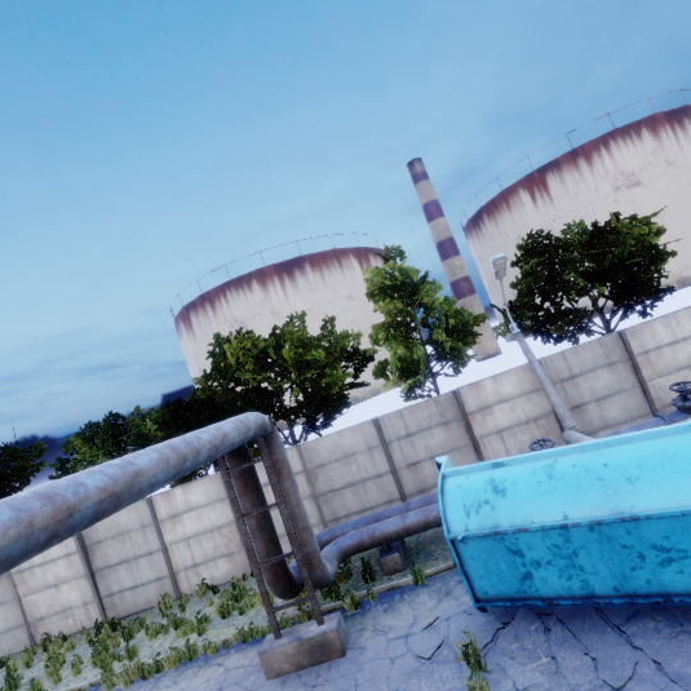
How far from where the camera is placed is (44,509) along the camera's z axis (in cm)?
390

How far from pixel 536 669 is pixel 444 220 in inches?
2898

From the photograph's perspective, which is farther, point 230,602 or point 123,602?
point 123,602

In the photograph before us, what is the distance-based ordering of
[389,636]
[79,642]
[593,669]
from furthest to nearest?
[79,642] > [389,636] > [593,669]

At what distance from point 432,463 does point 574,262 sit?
11076 mm

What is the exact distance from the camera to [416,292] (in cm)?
2069

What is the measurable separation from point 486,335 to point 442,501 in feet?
219

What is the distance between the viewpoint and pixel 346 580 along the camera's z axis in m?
11.8

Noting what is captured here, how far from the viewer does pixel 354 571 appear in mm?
12212

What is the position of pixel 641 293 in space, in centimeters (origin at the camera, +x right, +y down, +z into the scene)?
(1283, -224, 1709)

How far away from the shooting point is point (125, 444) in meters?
21.6

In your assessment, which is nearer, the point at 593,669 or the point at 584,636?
the point at 593,669

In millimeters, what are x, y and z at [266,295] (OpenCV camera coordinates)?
(-14850, -9743, 80128)

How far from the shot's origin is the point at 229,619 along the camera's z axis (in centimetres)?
1233

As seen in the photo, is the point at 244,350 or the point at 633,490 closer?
the point at 633,490

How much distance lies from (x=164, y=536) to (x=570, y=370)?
15.3m

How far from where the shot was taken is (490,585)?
7.44 metres

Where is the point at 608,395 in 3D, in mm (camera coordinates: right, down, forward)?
(8749, 1662, 13222)

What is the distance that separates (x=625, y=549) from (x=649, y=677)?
1.58 m

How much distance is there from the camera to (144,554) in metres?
15.5

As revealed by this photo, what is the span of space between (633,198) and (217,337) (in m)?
81.2

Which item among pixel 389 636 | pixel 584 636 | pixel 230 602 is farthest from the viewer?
pixel 230 602

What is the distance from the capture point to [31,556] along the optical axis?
3.80 m
